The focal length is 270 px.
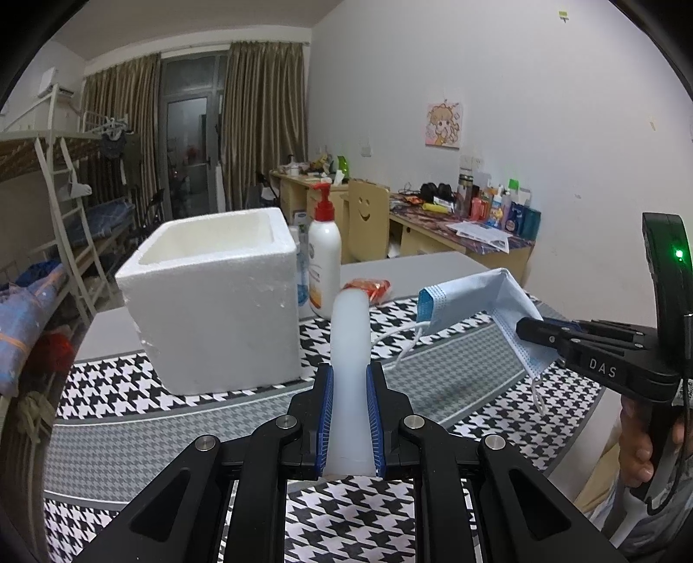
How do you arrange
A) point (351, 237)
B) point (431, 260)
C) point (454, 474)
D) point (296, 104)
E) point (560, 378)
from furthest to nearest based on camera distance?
point (296, 104), point (351, 237), point (431, 260), point (560, 378), point (454, 474)

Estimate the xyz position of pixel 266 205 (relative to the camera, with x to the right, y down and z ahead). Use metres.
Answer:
(-0.976, -1.148, 2.929)

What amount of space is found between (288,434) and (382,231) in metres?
1.168

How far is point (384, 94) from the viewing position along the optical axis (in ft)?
5.445

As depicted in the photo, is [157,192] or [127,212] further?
[127,212]

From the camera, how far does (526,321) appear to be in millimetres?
182

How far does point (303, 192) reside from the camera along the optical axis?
2.482 m

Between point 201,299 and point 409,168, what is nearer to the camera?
point 201,299

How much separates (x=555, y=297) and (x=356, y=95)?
2364 mm

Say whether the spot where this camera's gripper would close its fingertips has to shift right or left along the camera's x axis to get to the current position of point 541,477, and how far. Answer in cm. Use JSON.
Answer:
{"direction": "right", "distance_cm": 4.9}

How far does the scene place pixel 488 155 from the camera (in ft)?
3.677

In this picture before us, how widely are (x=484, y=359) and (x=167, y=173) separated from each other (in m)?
4.040

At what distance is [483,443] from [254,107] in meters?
3.942

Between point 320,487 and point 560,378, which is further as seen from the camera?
point 560,378

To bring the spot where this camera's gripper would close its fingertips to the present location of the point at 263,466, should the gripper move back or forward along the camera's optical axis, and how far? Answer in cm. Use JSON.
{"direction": "back", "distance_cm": 7.6}

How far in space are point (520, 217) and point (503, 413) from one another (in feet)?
3.613

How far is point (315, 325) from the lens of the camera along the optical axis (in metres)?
0.394

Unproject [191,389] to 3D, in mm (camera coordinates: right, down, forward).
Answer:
(-179, 100, 254)

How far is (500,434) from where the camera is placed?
0.774 feet

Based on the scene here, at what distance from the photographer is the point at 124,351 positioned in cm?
29.7

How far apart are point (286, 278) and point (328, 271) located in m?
0.145

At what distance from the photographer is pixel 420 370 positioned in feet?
1.067

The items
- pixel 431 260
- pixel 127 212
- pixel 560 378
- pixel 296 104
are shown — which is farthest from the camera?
pixel 296 104

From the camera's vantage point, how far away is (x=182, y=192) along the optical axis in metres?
2.993

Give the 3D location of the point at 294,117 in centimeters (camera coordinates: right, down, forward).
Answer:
(-74.6, -255.2, 300.1)

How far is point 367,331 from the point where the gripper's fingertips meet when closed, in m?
0.027

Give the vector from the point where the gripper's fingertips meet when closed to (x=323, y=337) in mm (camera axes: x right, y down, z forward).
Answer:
(-35, 16, 242)
